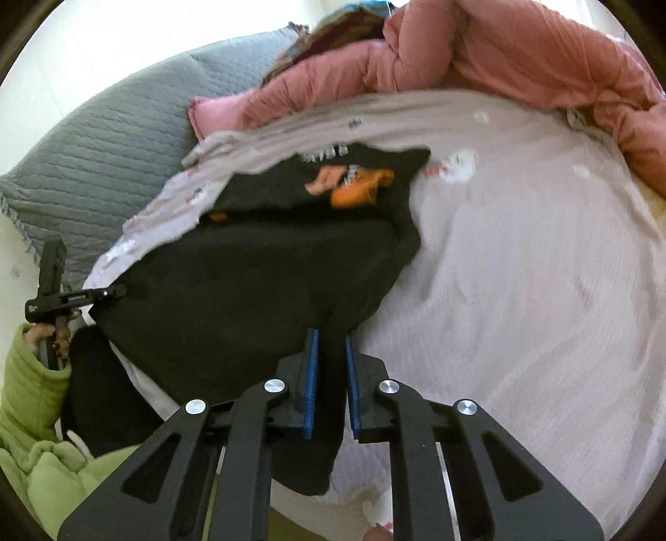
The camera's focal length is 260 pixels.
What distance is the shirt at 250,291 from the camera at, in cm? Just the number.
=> 23.9
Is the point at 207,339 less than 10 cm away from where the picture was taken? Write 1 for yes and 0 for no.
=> 0
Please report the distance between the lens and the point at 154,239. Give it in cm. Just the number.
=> 50.0
